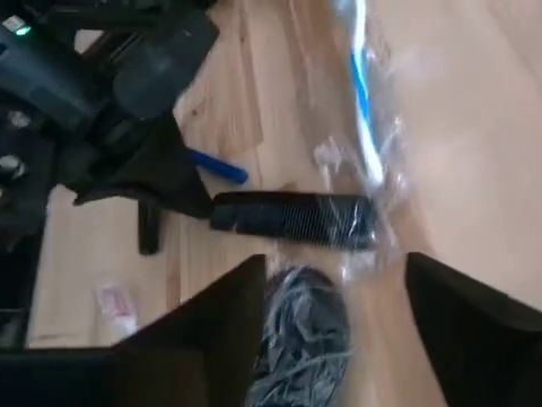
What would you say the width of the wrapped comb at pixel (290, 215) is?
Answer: 29 millimetres.
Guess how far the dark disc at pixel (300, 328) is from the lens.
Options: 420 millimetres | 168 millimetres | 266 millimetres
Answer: 168 millimetres
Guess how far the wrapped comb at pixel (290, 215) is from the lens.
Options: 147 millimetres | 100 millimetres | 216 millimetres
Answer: 216 millimetres
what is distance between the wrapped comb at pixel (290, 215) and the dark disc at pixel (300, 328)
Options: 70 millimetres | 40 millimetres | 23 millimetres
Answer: 70 millimetres
